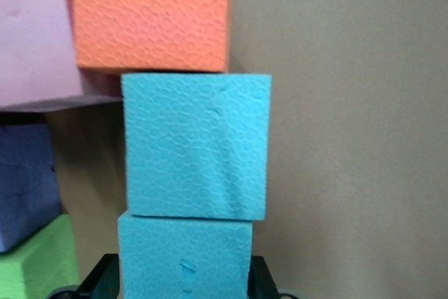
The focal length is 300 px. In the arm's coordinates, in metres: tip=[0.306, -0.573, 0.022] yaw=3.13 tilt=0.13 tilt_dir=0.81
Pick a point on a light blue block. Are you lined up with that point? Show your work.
Light blue block: at (186, 285)
Where the gripper would land: (184, 277)
Gap right in the image ≈ 0.006 m
Gap up in the image ≈ 0.012 m (measured in the arm's xy plane; from this camera angle, the point appears below the landing spot)
Image right, in the arm's axes = (cos(yaw), sin(yaw)) = (cos(3.13), sin(3.13)) = (-1.000, 0.012)
Image up, in the arm's axes = (-sin(yaw), cos(yaw)) = (-0.012, -1.000)
Move = gap right × image right + gap up × image up = 0.006 × (-1.000, 0.012) + 0.012 × (-0.012, -1.000) = (-0.006, -0.012) m
Goal = tip + move = (0.306, -0.573) + (-0.006, -0.012) = (0.300, -0.585) m
Length of the move = √((-0.006)² + (-0.012)²) = 0.013 m
Lined up (within 0.02 m)? 0.013 < 0.02, so yes
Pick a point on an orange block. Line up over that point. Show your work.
Orange block: at (150, 21)
Where the gripper would land: (184, 277)
Gap right in the image ≈ -0.003 m
Gap up in the image ≈ 0.123 m
Image right, in the arm's axes = (cos(yaw), sin(yaw)) = (cos(3.13), sin(3.13)) = (-1.000, 0.012)
Image up, in the arm's axes = (-sin(yaw), cos(yaw)) = (-0.012, -1.000)
Move = gap right × image right + gap up × image up = -0.003 × (-1.000, 0.012) + 0.123 × (-0.012, -1.000) = (0.002, -0.123) m
Goal = tip + move = (0.306, -0.573) + (0.002, -0.123) = (0.308, -0.696) m
Length of the move = √(0.002² + (-0.123)²) = 0.123 m
Lined up before the move (within 0.02 m)? 0.123 ≥ 0.02, so no
